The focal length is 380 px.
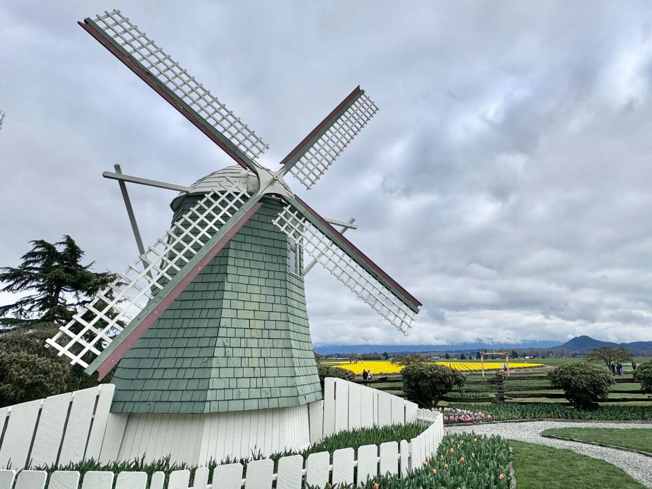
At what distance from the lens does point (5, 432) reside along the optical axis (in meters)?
5.07

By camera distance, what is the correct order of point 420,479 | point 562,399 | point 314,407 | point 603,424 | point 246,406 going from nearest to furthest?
point 420,479
point 246,406
point 314,407
point 603,424
point 562,399

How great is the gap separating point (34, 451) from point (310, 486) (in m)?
4.02

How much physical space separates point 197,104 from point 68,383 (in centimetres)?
1046

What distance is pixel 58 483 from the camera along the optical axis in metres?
3.68

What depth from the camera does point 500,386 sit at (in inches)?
636

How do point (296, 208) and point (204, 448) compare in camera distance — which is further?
point (296, 208)

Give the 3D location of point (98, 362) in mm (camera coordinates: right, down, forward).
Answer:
(-2911, 1505, 4828)

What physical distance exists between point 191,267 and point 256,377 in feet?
7.14

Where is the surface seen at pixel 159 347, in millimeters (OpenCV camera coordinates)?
(-2926, 1813, 6660)

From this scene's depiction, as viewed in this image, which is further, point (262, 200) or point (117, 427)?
point (262, 200)

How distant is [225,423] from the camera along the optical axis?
6203mm

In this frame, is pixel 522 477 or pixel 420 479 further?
pixel 522 477

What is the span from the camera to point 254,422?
6.44 m

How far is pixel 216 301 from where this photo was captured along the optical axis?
6781mm

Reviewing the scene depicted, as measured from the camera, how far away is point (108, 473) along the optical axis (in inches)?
143

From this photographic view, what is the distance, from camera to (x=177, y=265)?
23.8 feet

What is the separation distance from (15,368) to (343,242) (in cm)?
878

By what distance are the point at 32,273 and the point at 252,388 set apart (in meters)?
22.0

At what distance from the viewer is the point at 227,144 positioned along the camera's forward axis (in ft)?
25.2

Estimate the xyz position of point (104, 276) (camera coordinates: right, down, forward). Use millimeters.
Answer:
(-13289, 1939, 22719)

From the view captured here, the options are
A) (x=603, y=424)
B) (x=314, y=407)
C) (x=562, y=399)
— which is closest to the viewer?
(x=314, y=407)

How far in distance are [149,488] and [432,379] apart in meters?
12.3
